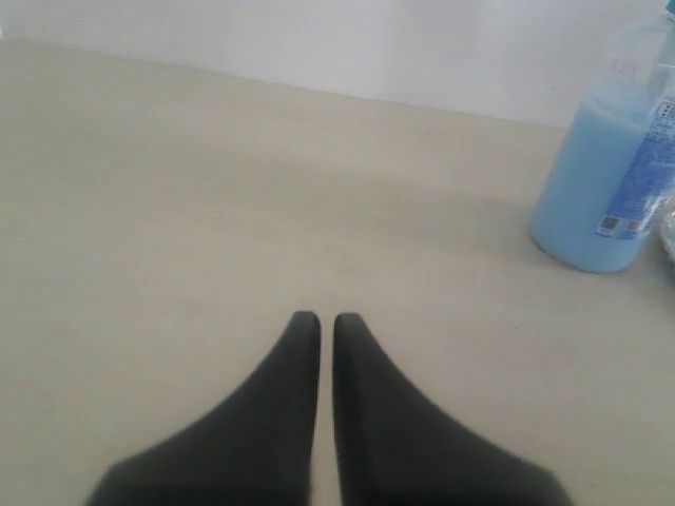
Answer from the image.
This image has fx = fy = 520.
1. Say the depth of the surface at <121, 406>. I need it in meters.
0.27m
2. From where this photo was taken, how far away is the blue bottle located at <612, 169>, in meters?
0.37m
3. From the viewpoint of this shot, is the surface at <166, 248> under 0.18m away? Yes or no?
no
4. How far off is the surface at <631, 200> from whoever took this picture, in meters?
0.38m
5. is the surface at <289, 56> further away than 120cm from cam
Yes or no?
no
